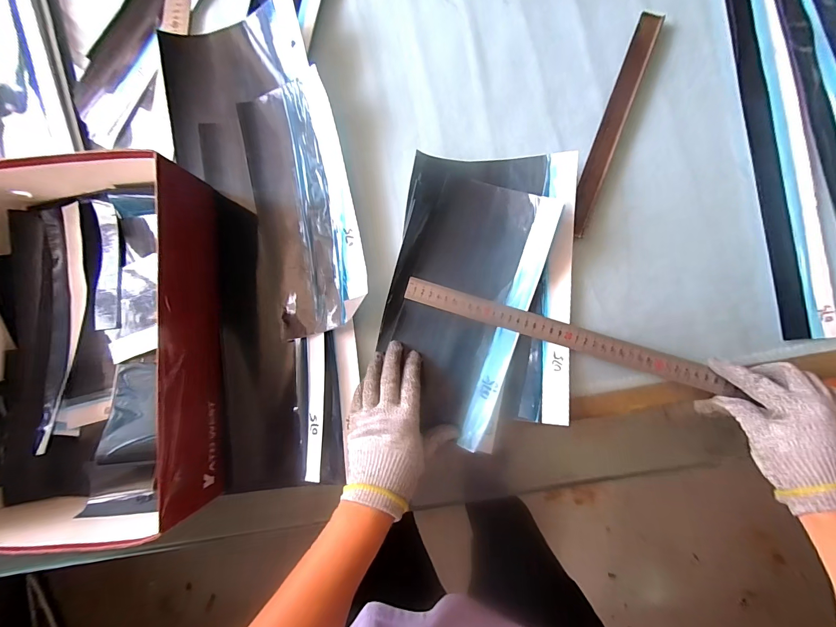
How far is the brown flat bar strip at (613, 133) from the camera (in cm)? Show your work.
Edges: (658, 14), (575, 235)
Real size: about 29.0 cm
Apparent size = sqrt((658 - 575)^2 + (235 - 14)^2) = 236 px
Focal length: about 360 px
Depth = focal length * real size / apparent size = 360 * 29.0 / 236 = 44.2 cm
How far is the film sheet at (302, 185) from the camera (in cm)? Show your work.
Edges: (276, 88), (330, 331)
Real size: about 31.2 cm
Apparent size = sqrt((330 - 276)^2 + (331 - 88)^2) = 249 px
Depth = focal length * real size / apparent size = 360 * 31.2 / 249 = 45.1 cm
